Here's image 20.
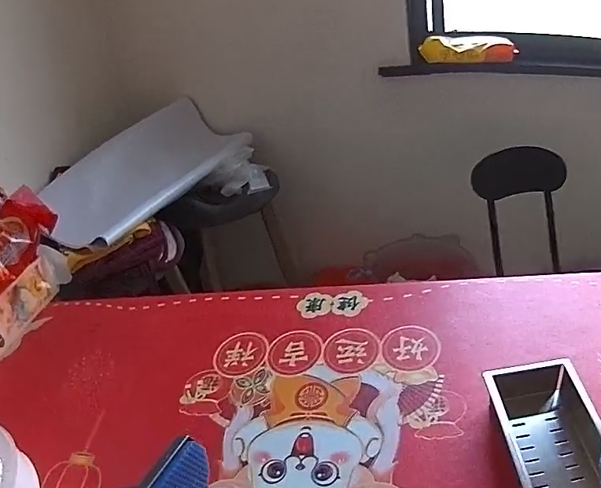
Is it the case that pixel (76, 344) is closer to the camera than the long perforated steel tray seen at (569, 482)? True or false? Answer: false
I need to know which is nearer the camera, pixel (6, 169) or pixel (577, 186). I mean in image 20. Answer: pixel (6, 169)
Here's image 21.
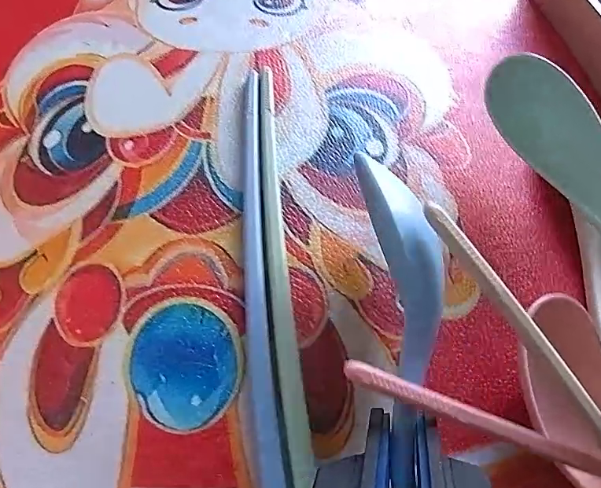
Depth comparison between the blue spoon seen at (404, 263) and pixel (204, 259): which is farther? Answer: pixel (204, 259)
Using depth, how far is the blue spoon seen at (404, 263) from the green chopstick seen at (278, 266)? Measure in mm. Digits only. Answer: 44
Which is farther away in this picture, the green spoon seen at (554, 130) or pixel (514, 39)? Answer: pixel (514, 39)
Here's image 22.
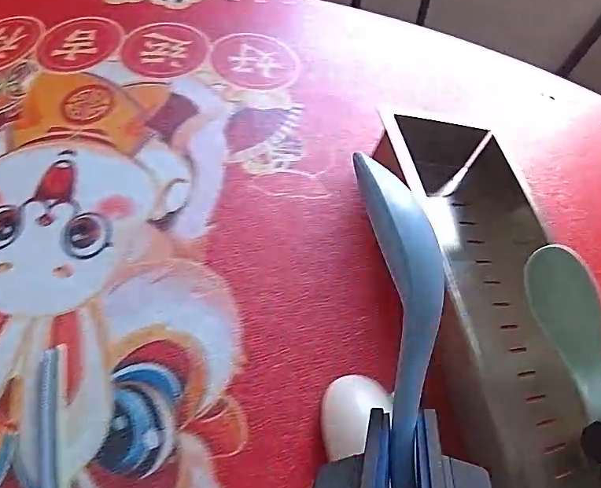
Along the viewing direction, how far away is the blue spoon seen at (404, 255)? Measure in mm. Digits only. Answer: 122
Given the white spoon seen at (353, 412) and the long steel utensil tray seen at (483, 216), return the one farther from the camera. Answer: long steel utensil tray
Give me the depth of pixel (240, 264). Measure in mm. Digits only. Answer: 255
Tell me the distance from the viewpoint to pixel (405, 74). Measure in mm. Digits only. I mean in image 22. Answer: 417
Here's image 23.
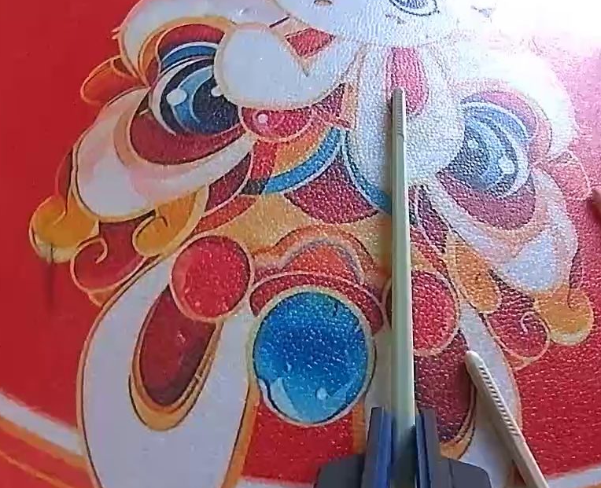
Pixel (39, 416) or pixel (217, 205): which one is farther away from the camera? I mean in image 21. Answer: pixel (217, 205)
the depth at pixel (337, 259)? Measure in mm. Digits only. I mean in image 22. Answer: 274
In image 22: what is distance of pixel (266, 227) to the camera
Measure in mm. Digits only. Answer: 274
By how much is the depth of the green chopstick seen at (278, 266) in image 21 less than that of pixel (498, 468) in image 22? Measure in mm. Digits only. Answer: 36
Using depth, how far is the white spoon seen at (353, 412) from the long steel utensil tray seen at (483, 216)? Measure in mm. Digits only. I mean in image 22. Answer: 187
